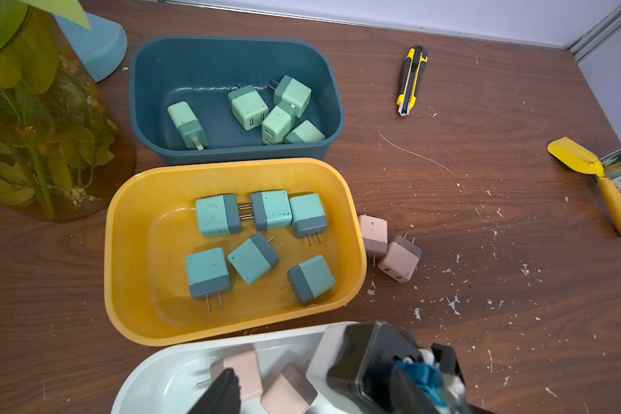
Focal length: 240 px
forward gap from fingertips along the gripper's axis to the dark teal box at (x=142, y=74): 0.281 metres
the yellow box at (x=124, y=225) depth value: 0.243 metres
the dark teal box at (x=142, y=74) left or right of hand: left
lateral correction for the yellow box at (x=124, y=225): left
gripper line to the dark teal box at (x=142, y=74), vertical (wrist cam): 0.117 metres up
